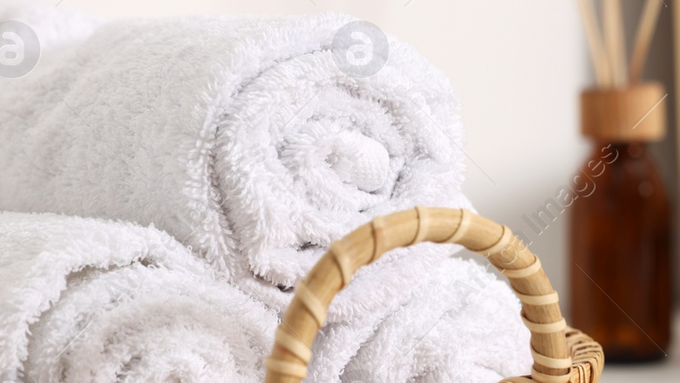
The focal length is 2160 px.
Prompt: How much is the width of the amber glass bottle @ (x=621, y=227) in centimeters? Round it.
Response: 5 cm.

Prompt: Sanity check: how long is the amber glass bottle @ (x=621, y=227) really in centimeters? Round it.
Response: 13 cm.

